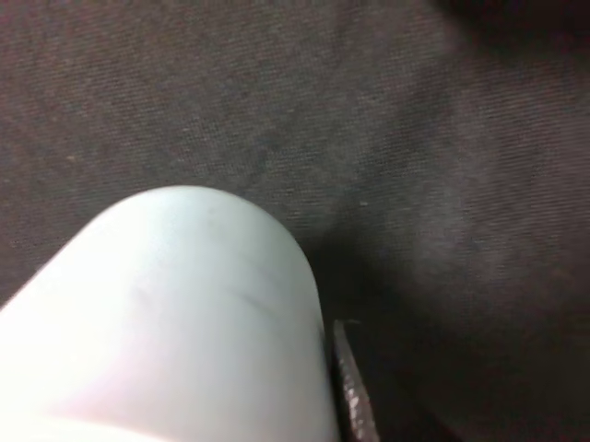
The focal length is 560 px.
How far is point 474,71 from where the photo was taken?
0.758ft

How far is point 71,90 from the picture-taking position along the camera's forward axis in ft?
0.816

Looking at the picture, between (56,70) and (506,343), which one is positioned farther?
(506,343)

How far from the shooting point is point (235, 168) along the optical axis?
0.253 m

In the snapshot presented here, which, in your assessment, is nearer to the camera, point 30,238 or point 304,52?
point 304,52

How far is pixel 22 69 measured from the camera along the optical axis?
9.75 inches

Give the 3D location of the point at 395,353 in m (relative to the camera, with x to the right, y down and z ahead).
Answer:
(0.048, 0.064, 0.276)

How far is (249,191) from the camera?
0.256 m

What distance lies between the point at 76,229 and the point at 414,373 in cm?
17.8

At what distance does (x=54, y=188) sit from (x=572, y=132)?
230 mm

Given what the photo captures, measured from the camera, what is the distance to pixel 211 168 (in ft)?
0.835

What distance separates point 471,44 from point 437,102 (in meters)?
0.026

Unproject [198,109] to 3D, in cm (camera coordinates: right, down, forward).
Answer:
(-4.3, -4.9, 24.6)

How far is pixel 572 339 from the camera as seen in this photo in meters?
0.267

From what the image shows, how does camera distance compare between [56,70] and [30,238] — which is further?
[30,238]

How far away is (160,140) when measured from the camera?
0.252 metres

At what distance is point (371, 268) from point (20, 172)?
0.556ft

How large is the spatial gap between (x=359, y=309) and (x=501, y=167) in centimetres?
9.2

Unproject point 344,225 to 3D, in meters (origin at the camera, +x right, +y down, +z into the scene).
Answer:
(0.022, 0.001, 0.257)

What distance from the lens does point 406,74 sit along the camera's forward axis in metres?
0.233

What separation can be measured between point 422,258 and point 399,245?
0.041ft
